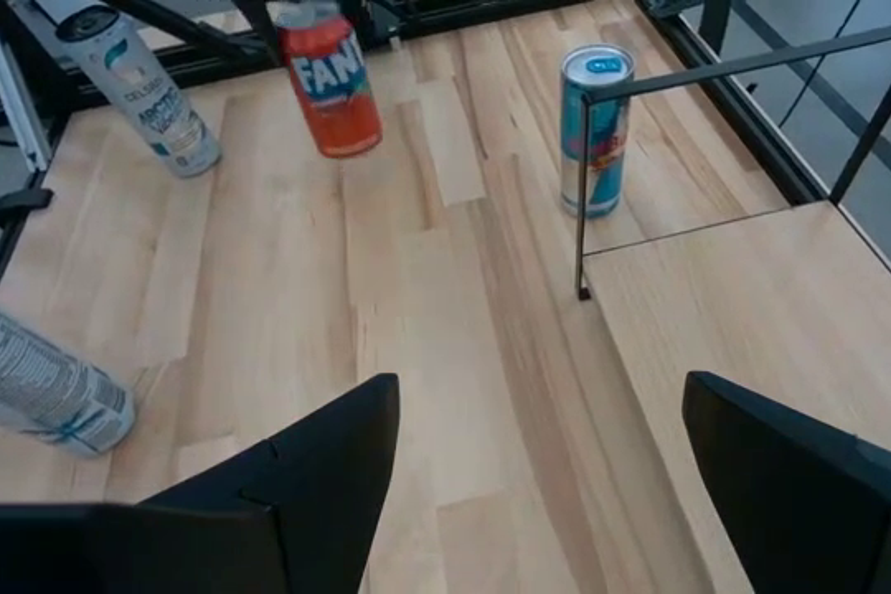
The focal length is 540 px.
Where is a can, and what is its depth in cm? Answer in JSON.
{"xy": [103, 43], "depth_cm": 44.6}
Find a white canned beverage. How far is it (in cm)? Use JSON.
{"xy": [45, 395], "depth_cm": 33.5}
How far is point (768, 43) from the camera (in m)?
2.053
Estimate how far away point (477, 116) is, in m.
0.578
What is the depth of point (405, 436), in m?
0.379
